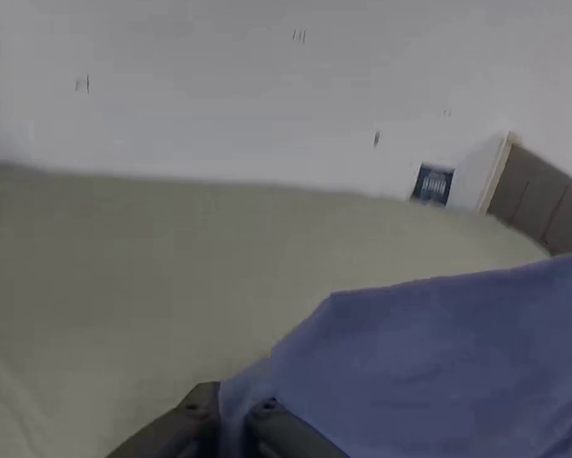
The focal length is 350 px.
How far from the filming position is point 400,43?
40.27 inches

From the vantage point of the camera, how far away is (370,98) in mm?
1101

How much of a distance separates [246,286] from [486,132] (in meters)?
1.180

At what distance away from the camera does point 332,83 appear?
3.449 feet

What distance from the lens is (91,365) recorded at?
41.8 centimetres

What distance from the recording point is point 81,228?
2.287 feet

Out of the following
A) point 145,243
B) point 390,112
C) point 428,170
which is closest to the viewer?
point 145,243

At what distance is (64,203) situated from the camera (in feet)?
2.540

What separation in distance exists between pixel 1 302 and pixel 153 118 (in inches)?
27.99

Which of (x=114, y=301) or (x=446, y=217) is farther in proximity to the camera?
(x=446, y=217)

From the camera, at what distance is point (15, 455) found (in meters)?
0.270

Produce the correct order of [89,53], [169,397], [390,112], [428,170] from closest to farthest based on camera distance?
[169,397] → [89,53] → [390,112] → [428,170]

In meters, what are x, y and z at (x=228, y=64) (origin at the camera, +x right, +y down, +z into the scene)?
(-0.159, -0.489, 0.957)

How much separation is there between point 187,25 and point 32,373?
94.1 cm

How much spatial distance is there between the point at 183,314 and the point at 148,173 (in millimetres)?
665

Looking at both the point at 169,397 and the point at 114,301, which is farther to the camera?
the point at 114,301

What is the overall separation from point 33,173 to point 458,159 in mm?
1521

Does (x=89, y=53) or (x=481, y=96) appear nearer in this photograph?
(x=89, y=53)

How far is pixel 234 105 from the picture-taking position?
1023 mm

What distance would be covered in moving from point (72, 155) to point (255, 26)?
70.0 cm

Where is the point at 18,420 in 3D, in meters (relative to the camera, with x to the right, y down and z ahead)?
(-0.329, 0.244, 0.308)

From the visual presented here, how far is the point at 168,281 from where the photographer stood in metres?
0.615

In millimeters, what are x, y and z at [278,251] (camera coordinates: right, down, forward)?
(-15, 50, 782)
